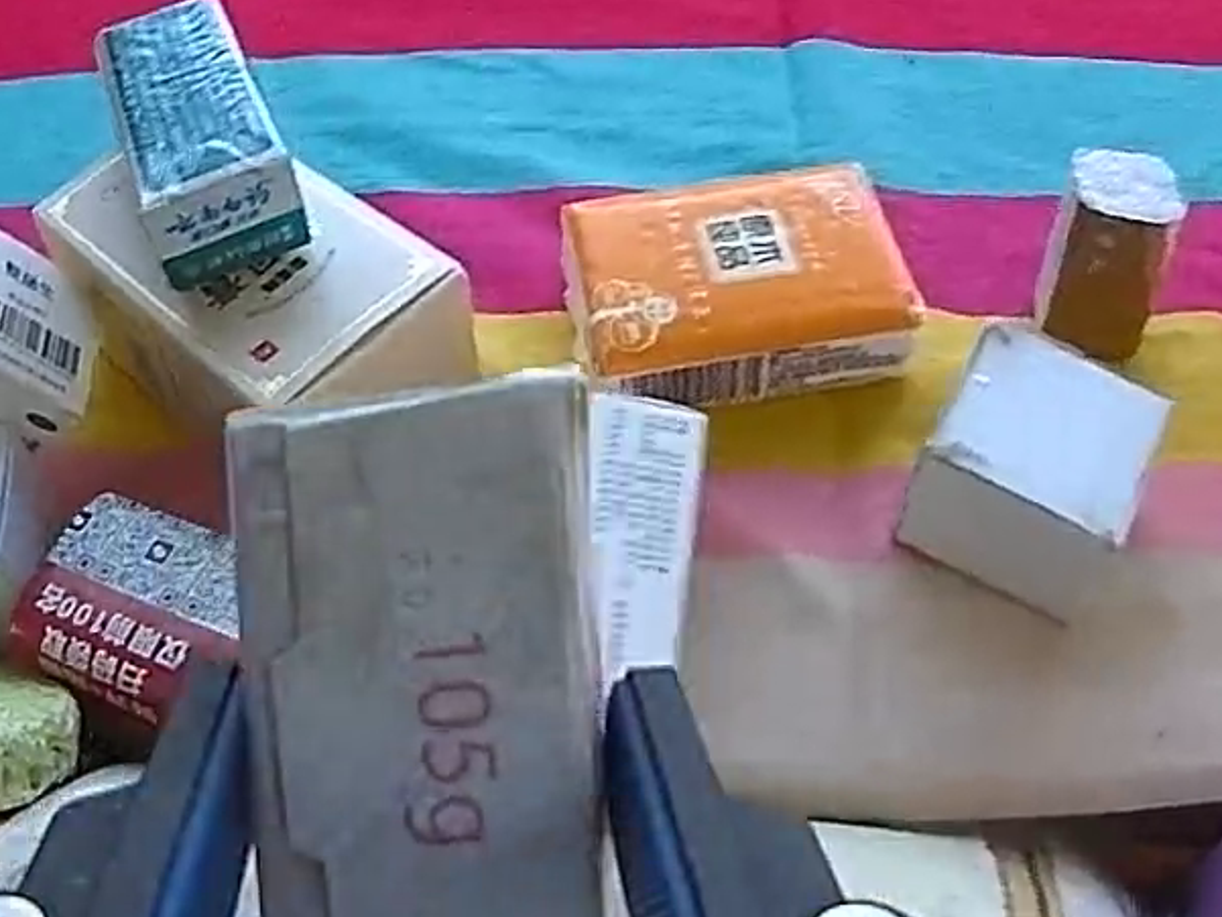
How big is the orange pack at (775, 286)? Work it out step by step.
Actual size: about 7.6 cm
Edges: (571, 314), (907, 269)
Apparent size = sqrt((907 - 571)^2 + (314 - 269)^2) = 339 px
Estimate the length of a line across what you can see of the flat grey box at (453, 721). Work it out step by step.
Actual size: about 3.2 cm
Edges: (253, 732), (602, 713)
Apparent size = sqrt((602 - 253)^2 + (732 - 713)^2) = 350 px
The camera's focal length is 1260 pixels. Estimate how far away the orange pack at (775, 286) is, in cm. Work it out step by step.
Depth = focal length * actual size / apparent size = 1260 * 7.6 / 339 = 28.2 cm
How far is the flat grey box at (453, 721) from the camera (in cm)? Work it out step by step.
Depth = focal length * actual size / apparent size = 1260 * 3.2 / 350 = 11.5 cm
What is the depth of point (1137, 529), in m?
0.242
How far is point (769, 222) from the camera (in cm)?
27.5
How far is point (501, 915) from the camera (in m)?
0.108
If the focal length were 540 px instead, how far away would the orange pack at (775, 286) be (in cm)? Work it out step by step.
Depth = focal length * actual size / apparent size = 540 * 7.6 / 339 = 12.1 cm
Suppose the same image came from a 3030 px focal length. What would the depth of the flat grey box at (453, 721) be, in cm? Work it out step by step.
Depth = focal length * actual size / apparent size = 3030 * 3.2 / 350 = 27.7 cm
